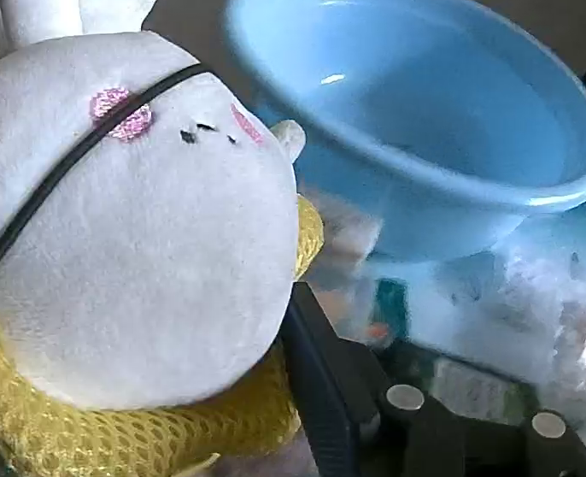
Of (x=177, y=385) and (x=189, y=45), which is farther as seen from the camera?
(x=189, y=45)

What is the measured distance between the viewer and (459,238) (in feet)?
0.91

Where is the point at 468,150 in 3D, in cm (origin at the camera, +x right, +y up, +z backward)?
(13.8, 6.2, -38.6)

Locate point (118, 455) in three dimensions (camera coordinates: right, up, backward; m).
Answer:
(-0.025, -0.034, -0.073)

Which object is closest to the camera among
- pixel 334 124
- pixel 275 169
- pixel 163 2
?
pixel 275 169

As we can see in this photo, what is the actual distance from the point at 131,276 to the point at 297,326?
0.04 metres

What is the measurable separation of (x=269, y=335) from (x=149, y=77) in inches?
1.91

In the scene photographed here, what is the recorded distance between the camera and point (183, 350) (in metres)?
0.08

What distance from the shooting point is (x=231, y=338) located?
83 millimetres

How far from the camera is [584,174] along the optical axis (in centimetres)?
25.1

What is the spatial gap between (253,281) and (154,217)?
2.0cm

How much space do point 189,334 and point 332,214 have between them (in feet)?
0.54

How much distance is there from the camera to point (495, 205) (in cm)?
21.7

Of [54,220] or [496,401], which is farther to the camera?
[496,401]

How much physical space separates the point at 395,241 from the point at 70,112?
22.7cm

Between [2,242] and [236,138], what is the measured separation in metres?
0.04

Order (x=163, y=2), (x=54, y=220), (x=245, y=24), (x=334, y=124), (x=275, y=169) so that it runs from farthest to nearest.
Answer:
(x=163, y=2) > (x=245, y=24) > (x=334, y=124) > (x=275, y=169) > (x=54, y=220)

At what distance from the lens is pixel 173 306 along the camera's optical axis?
0.08m

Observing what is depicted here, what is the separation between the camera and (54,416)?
7.0 centimetres

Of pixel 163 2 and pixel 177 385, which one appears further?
pixel 163 2

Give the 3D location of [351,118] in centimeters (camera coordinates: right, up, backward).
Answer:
(4.6, 8.8, -38.7)

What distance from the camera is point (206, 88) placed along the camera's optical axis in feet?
0.29

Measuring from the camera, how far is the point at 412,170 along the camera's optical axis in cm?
21.3
